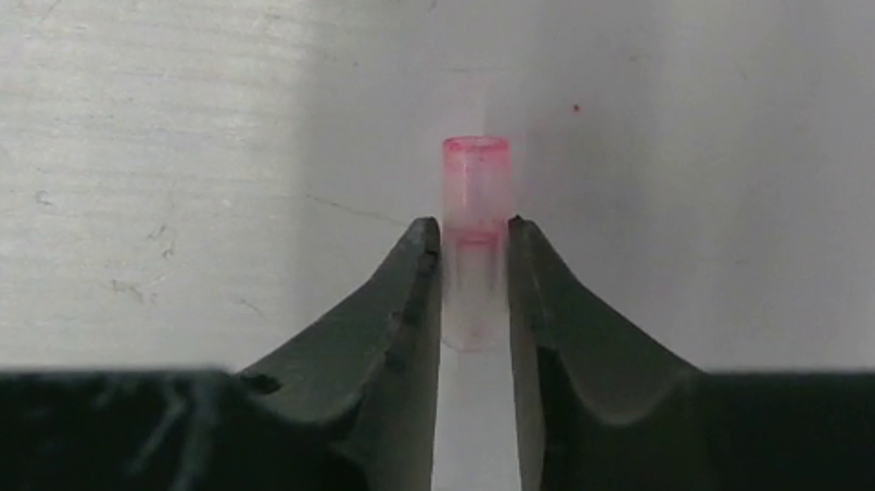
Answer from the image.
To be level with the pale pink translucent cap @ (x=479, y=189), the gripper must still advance 1.6 cm.
